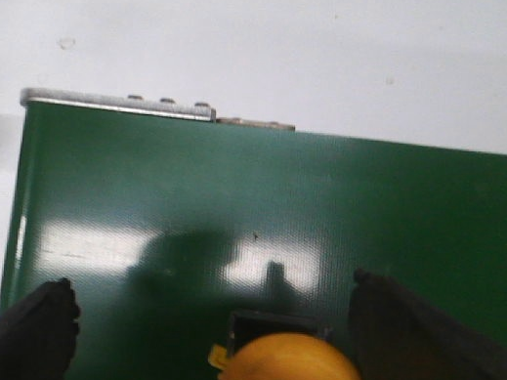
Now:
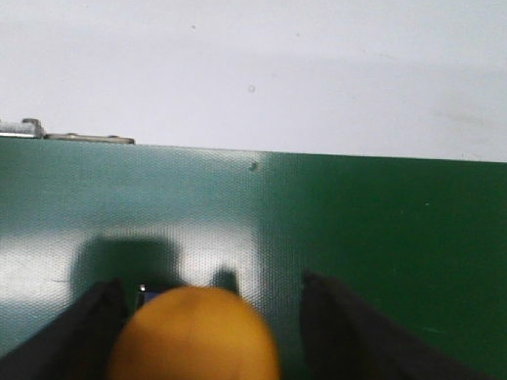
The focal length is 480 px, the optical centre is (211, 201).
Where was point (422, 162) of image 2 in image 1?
out of view
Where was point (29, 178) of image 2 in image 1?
[203, 157]
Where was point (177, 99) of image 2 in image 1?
[315, 87]
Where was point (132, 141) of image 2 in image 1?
[293, 128]
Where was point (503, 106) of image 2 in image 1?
out of view
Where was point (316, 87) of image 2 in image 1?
[456, 82]
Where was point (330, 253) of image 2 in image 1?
[482, 249]
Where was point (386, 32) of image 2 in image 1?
out of view
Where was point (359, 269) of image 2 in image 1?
out of view
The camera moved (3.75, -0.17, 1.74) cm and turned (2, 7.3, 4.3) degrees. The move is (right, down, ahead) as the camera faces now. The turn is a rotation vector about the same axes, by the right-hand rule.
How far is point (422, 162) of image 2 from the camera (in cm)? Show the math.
Match in image 1: out of view, so can't triangulate
Estimated depth ~ 20.1 cm
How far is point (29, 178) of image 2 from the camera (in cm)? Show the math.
Match in image 1: (203, 157)
Lens distortion: small
Without the rotation = (203, 157) rotated by (-2, -7.3, -4.3) degrees = (139, 177)
Parallax in x = 139 - 29 = 110 px
Pixels from centre = 139 - 211 = -72 px
Depth = (focal length * move right - pixels from centre * move ahead) / parallax = (480 * 3.75 - (-72) * 1.74) / 110 = (1800 - (-125.28)) / 110 = 1925.28 / 110 = 17.5 cm
